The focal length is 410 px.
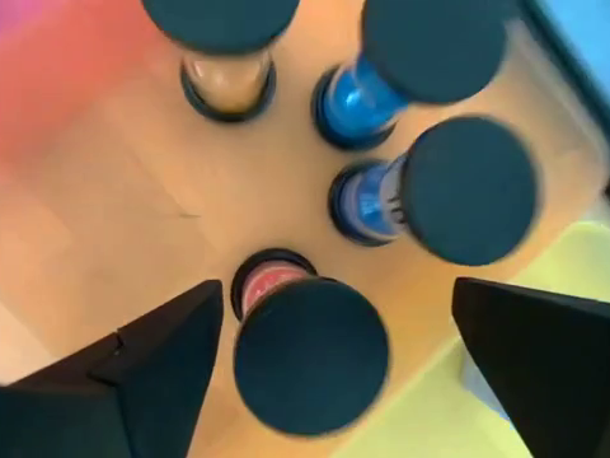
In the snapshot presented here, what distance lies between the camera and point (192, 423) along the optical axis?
0.086 meters

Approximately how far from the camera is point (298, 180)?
0.714 ft

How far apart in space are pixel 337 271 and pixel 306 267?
0.70 inches

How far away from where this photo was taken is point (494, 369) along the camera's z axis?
0.089m

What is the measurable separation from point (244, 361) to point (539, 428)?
0.236 feet

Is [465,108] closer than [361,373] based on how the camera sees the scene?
No

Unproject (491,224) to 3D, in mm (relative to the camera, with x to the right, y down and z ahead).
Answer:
(57, -1, 127)

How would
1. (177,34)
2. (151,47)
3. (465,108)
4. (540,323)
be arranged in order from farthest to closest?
(465,108)
(151,47)
(177,34)
(540,323)

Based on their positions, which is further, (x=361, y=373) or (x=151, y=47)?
(x=151, y=47)

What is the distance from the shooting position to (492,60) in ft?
0.415

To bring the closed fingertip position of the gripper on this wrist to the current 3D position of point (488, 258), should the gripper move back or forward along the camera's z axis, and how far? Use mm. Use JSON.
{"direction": "forward", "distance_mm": 18}

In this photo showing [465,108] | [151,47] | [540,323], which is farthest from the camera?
[465,108]

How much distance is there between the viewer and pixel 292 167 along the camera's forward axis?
21.7cm

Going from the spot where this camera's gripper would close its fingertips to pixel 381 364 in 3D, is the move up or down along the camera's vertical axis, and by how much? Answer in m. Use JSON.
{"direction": "down", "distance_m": 0.022}

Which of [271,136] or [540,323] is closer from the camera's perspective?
[540,323]

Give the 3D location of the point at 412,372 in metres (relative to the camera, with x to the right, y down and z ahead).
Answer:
(0.060, 0.080, 0.232)

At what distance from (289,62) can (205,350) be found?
16.7 centimetres

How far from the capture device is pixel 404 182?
0.404 feet

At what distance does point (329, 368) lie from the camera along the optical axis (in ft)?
0.394

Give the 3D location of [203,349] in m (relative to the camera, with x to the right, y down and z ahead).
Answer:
(-0.022, 0.027, 0.091)

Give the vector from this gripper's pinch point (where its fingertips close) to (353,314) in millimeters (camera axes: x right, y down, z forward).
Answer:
(4, 7, 11)

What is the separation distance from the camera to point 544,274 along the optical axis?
0.797ft

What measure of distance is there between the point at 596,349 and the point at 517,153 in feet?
0.264

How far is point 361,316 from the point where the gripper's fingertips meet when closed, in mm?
15

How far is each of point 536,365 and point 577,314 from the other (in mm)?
12

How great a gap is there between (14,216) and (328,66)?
0.566ft

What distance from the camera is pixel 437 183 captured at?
124mm
